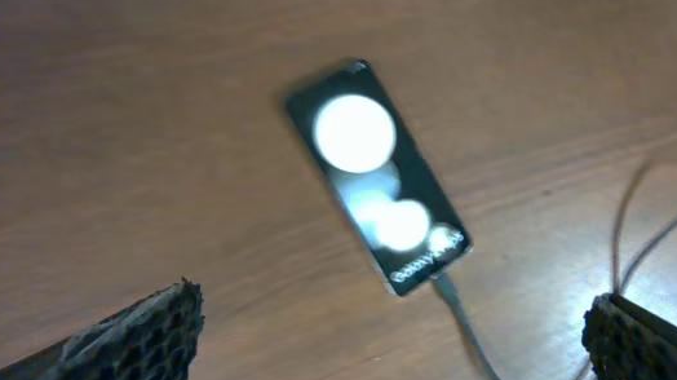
Query: is the phone thinner than 0.11 meters across
(yes/no)
Result: Yes
Query: Quick question, how long is the phone? Answer in meters.
Result: 0.166 meters
Query: From this vantage point, how far off is the phone? Answer in meters.
Result: 0.306 meters
